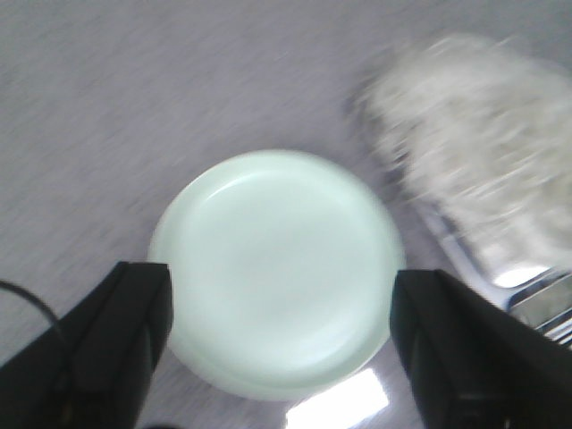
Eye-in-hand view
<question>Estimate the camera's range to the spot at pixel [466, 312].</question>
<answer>3.4 in.</answer>
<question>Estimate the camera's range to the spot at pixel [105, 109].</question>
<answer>14.9 in.</answer>
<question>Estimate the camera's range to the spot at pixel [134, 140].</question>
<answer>14.6 in.</answer>
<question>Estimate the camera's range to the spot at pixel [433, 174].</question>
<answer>13.3 in.</answer>
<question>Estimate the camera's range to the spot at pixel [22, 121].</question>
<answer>14.6 in.</answer>
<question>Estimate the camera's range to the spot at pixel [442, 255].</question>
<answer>14.1 in.</answer>
